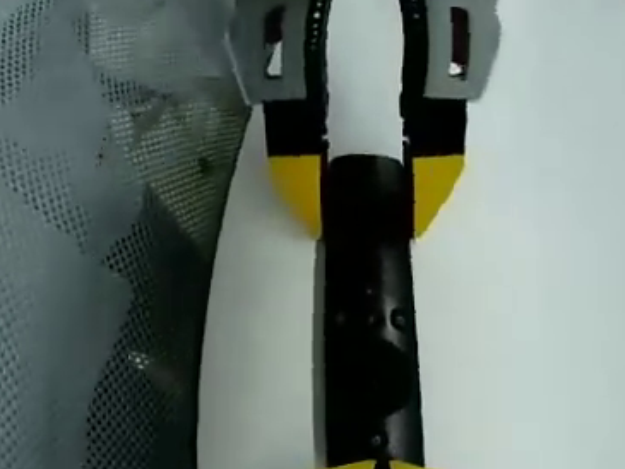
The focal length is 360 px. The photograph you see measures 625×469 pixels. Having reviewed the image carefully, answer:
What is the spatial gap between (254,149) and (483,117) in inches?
5.75

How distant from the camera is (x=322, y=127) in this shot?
5.48 inches

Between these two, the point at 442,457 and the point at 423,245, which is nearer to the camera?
the point at 442,457

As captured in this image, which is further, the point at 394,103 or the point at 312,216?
the point at 394,103

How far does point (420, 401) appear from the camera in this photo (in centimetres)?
13.0

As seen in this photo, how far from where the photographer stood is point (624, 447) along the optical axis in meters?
0.10

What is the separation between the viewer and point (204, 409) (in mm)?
143

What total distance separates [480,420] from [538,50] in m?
0.31

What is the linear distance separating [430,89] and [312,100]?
4.4 centimetres

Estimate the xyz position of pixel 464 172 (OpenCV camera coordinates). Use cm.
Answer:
(8.4, -3.7, 18.9)

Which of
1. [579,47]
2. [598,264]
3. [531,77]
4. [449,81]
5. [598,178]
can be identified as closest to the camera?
[449,81]

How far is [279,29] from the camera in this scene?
0.391ft

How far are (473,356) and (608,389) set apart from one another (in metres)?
0.08

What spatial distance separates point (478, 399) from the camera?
5.21 inches

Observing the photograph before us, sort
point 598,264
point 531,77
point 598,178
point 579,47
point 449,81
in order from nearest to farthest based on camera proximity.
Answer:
point 449,81, point 598,264, point 598,178, point 531,77, point 579,47

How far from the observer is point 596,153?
19.1 cm

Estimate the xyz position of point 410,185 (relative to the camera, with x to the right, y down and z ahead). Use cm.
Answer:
(4.1, -2.2, 15.0)

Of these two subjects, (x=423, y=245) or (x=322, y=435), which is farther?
(x=423, y=245)

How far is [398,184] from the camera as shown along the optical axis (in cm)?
17.5

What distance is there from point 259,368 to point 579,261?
0.17 m

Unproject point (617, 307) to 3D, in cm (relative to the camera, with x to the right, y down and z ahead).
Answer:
(16.4, 3.5, 14.1)

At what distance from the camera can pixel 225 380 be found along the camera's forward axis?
0.488 feet

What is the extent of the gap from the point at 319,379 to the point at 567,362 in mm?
120
